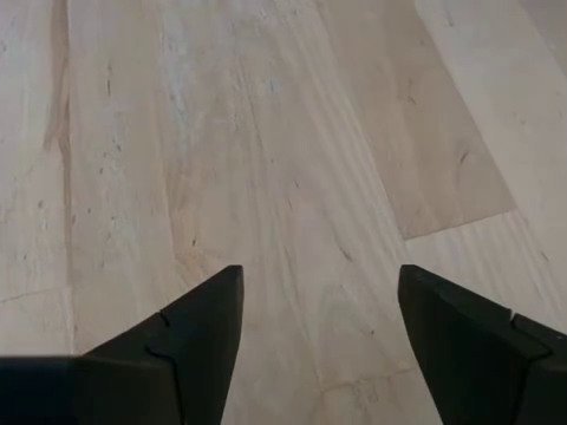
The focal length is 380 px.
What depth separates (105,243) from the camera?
0.168 metres

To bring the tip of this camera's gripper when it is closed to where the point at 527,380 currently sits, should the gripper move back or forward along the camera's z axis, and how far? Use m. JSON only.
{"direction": "back", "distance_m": 0.051}

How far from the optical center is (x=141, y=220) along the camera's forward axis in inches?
6.71

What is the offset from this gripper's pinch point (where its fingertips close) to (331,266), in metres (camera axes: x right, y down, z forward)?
(0.008, 0.002, 0.043)

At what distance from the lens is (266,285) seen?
0.501ft

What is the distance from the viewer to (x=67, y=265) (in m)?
0.167

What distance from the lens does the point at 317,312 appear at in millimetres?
147

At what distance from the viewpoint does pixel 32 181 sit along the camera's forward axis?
18.5cm

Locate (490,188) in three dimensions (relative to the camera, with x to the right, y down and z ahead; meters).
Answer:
(0.085, -0.010, 0.156)

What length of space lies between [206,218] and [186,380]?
4.26 inches

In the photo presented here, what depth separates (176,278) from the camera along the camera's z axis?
0.520 ft

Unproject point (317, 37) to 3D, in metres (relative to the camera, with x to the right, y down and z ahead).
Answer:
(0.017, -0.090, 0.196)

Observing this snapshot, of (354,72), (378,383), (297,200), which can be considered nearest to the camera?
(378,383)

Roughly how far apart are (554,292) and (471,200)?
0.146ft

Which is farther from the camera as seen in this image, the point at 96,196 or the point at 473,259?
the point at 96,196

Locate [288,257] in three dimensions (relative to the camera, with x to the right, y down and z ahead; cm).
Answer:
(0.2, 1.9, 15.6)

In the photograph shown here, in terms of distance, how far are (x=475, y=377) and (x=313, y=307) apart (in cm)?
8.1

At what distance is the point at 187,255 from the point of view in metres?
0.162

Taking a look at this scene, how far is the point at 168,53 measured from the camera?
0.204 metres

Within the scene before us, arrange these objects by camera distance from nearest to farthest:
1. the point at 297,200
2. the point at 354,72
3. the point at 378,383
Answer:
the point at 378,383, the point at 297,200, the point at 354,72

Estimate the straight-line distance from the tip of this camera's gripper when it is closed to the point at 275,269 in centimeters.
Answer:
4.8

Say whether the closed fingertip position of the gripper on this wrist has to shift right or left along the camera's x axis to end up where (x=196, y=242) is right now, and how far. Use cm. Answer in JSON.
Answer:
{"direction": "left", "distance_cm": 4.8}

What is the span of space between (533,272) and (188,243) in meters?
0.136

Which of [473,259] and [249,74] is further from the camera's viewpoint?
[249,74]

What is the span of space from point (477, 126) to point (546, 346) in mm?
128

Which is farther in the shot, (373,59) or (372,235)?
(373,59)

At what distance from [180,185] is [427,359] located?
0.126 m
